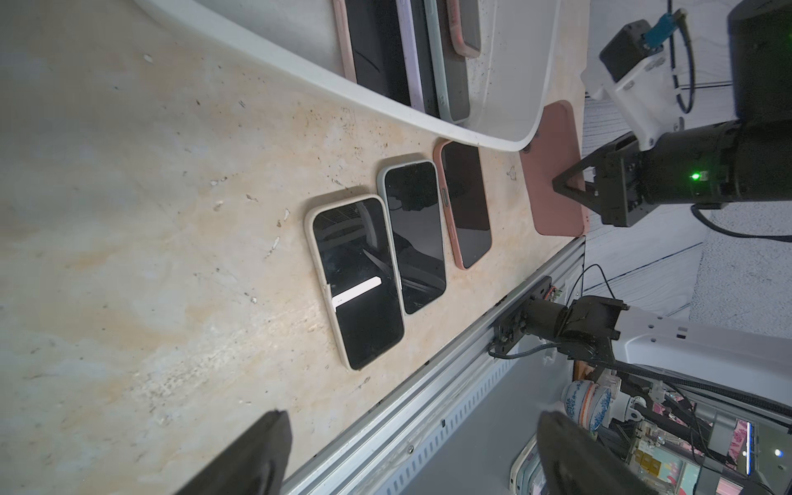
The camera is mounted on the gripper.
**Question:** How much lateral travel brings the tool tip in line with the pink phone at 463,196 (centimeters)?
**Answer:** Something like 7 cm to the right.

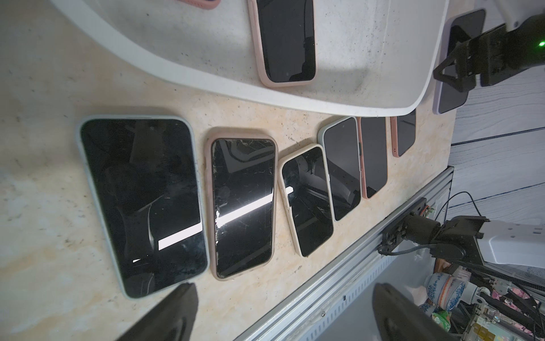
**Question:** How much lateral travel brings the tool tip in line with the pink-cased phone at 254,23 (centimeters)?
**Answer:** Something like 2 cm to the left.

